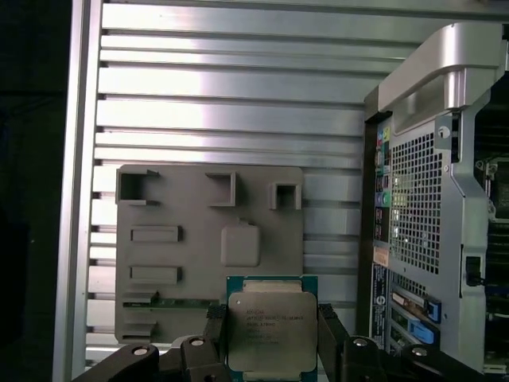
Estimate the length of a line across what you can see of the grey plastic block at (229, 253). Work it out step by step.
Actual size: about 21.7 cm
Opposite edges: (117, 253), (302, 253)
Size in pixels = 302 - 117 = 185 px
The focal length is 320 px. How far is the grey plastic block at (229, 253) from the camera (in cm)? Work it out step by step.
Depth = focal length * actual size / size in pixels = 320 * 21.7 / 185 = 37.5 cm
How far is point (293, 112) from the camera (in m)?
0.381
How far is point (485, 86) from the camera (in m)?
0.213
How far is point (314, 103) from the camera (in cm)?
38.1
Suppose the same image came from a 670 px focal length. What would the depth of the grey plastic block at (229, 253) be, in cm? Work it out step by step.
Depth = focal length * actual size / size in pixels = 670 * 21.7 / 185 = 78.6 cm
